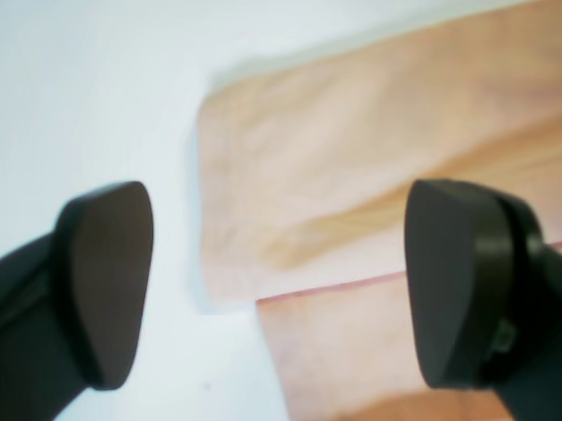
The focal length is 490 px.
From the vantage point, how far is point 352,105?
207 mm

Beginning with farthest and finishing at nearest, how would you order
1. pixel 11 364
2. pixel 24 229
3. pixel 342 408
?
1. pixel 24 229
2. pixel 342 408
3. pixel 11 364

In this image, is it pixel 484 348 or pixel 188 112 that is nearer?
pixel 484 348

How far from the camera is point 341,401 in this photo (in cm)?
18.6

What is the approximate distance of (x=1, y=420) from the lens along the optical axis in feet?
0.227

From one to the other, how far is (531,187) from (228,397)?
0.146 meters

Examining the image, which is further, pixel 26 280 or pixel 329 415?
pixel 329 415

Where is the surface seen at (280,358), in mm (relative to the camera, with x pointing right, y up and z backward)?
(0, -61, -198)

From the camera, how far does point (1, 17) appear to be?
307mm

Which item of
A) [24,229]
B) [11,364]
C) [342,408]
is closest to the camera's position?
[11,364]

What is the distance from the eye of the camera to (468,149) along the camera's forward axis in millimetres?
187

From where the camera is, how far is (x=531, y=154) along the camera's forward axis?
0.178 m

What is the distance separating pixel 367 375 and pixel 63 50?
0.778ft

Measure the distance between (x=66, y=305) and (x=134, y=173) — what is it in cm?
17.1

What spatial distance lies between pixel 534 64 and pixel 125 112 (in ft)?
0.614

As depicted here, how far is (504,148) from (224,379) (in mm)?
146

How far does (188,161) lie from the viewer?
232 mm

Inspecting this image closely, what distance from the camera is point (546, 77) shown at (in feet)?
0.597

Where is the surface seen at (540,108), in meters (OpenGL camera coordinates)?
(0.096, 0.038, -0.181)

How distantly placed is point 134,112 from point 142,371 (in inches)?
5.00

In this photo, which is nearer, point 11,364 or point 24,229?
point 11,364

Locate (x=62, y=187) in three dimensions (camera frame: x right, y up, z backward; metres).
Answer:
(-0.115, 0.012, -0.261)

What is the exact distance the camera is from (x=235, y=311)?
20.9 cm
